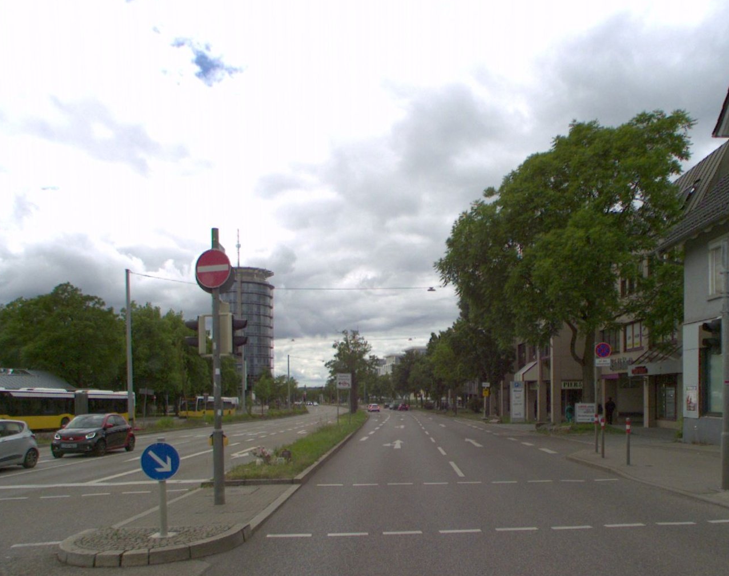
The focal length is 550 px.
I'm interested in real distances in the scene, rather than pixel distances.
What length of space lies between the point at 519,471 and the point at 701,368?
340 inches

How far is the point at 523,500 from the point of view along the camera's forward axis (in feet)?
26.6

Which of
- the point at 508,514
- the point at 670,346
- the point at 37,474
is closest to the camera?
the point at 508,514

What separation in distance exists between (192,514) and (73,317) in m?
51.8

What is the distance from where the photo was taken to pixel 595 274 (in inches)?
858

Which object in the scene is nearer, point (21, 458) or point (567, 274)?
point (21, 458)

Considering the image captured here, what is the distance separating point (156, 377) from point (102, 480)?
65.4 metres

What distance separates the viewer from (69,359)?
51674 mm

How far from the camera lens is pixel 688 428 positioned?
16.8m

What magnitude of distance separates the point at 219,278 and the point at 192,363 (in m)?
75.6

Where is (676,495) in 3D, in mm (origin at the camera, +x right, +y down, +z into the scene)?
(5034, 3245, 8166)

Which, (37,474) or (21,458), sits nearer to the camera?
(37,474)

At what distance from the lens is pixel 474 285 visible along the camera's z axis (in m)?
26.5

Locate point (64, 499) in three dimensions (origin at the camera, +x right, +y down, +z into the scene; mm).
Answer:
(-5313, 3712, 9635)

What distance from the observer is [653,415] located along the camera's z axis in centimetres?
2868

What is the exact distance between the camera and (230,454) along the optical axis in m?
18.6

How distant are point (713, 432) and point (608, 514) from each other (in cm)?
1130

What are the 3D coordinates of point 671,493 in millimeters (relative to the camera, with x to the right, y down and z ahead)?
(5061, 3290, 8370)

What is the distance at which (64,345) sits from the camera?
52307mm

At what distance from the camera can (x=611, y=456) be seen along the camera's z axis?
1324cm

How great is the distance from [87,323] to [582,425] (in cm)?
4648

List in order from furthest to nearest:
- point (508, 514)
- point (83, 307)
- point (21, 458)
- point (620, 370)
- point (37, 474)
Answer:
1. point (83, 307)
2. point (620, 370)
3. point (21, 458)
4. point (37, 474)
5. point (508, 514)

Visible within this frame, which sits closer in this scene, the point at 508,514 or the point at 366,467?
the point at 508,514
